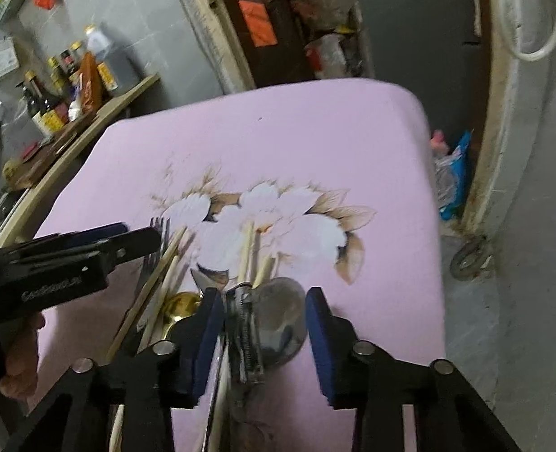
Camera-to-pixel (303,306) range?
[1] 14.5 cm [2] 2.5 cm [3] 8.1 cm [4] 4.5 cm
1
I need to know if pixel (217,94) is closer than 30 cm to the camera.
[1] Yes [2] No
2
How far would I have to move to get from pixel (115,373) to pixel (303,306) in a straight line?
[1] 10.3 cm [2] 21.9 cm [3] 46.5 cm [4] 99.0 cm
1
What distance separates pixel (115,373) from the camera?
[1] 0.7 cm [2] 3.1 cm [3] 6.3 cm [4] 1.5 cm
3
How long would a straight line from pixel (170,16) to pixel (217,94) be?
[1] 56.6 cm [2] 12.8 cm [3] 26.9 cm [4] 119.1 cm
3
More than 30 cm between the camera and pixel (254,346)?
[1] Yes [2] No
2
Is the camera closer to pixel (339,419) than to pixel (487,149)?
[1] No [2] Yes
2
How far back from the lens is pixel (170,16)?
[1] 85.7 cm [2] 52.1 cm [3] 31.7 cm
2
